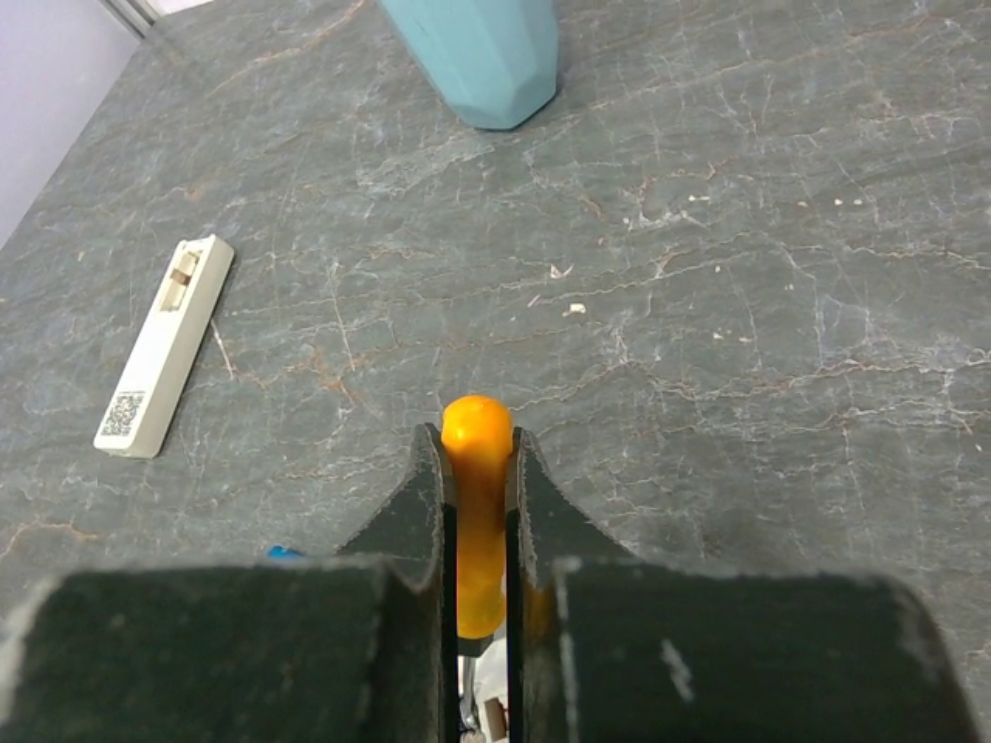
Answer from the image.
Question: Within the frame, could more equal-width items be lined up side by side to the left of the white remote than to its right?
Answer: no

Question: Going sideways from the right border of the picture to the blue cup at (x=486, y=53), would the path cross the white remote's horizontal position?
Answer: no

